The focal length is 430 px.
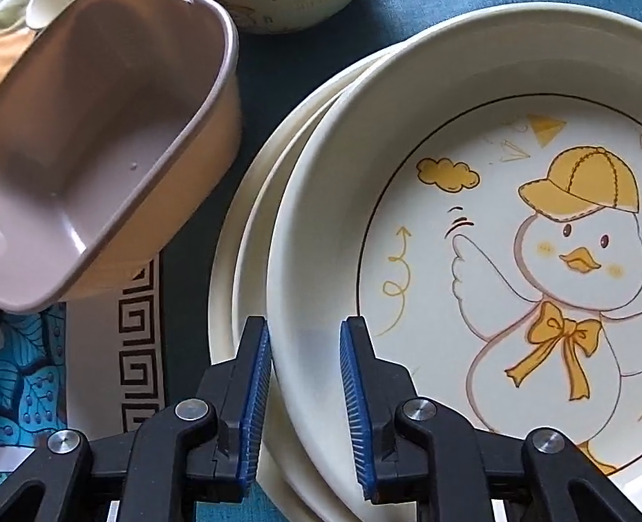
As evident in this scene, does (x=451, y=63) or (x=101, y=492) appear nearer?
(x=101, y=492)

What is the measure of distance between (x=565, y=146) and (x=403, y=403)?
11.9 centimetres

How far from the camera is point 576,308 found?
0.13m

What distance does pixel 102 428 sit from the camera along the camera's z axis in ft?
0.56

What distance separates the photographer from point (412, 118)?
0.487 feet

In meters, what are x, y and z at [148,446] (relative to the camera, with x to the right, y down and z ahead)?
(-0.030, 0.034, 0.067)

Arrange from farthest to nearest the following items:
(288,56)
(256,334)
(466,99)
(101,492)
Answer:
(288,56) > (466,99) > (256,334) > (101,492)

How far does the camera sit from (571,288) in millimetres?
128

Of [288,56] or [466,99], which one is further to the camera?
[288,56]

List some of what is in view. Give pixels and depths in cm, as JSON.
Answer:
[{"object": "duck plate", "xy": [548, 242], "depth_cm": 13.4}]

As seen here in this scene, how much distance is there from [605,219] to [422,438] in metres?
0.11

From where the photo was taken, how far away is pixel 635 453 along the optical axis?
0.330 feet

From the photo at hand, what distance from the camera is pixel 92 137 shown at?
211 millimetres

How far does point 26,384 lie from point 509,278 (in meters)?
0.24

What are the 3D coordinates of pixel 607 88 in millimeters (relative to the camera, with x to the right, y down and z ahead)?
(117, -67, 132)

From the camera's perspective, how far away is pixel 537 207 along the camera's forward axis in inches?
5.41

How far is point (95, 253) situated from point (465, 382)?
0.12m

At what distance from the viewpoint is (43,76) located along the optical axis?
7.19 inches
